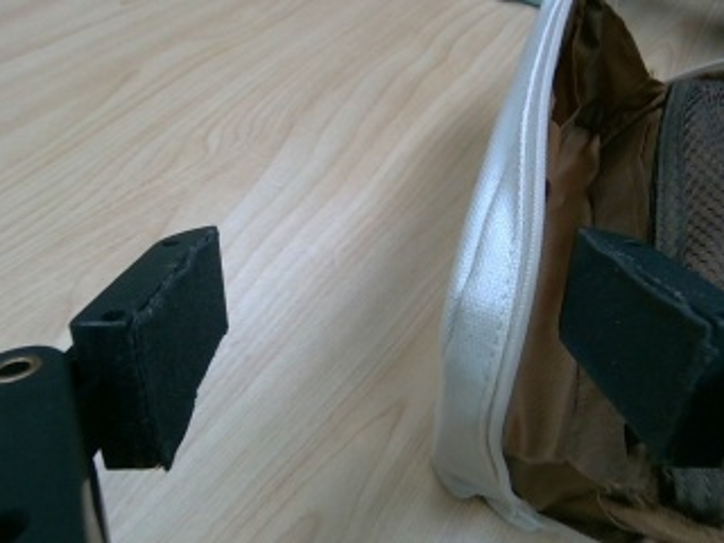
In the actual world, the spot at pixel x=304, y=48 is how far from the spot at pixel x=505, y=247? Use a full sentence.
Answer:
The distance separating the spot at pixel x=304, y=48 and the spot at pixel x=505, y=247 is roughly 24.7 centimeters.
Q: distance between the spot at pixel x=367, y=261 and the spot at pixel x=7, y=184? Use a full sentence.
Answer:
Measured point to point, the spot at pixel x=367, y=261 and the spot at pixel x=7, y=184 are 17.2 centimeters apart.
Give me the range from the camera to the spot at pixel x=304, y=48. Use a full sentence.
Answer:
The camera is separated from the spot at pixel x=304, y=48 by 30.7 centimeters.
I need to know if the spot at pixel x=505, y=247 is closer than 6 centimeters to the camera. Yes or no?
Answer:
no
